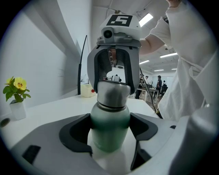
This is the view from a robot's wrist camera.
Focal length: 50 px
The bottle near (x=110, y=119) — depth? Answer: 7.2 centimetres
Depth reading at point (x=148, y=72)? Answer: 498.3 centimetres
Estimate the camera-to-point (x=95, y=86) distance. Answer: 9.0 centimetres
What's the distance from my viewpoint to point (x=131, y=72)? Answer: 8.3 centimetres
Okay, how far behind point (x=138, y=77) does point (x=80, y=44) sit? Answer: 83.3 centimetres
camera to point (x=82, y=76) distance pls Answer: 81.9 centimetres
